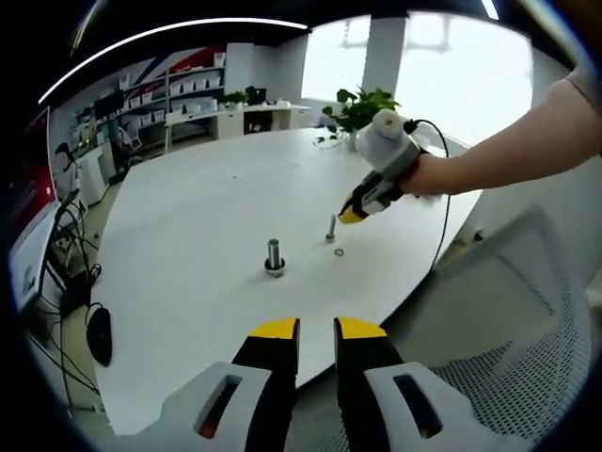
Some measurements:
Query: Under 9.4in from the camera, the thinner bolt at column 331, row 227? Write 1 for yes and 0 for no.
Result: 0
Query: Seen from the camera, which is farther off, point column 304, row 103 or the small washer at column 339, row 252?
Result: point column 304, row 103
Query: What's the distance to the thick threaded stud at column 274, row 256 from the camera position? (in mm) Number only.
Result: 312
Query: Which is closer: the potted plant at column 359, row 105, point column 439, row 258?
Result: point column 439, row 258
